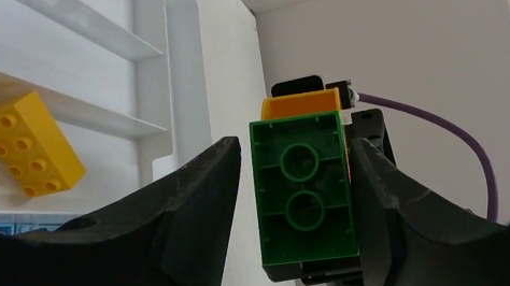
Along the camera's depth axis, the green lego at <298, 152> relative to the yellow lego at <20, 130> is closer.
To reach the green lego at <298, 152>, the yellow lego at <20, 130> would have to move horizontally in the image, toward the right.
